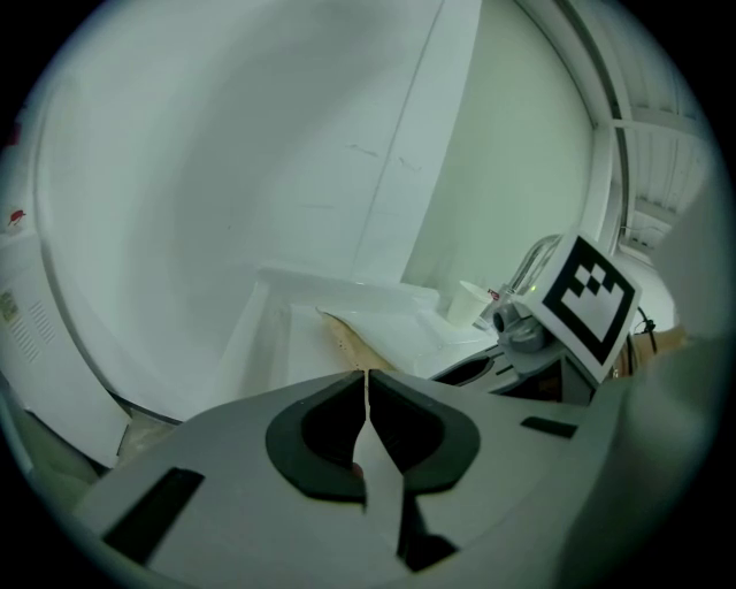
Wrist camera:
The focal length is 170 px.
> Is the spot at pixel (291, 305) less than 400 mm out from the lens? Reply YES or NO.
YES
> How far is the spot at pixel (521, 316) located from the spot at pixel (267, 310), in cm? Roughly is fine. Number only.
25
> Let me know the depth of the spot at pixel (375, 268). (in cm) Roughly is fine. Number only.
30
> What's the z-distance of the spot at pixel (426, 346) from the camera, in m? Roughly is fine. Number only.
0.26
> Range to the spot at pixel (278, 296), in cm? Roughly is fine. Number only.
24
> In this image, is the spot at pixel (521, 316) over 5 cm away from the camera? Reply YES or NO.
YES
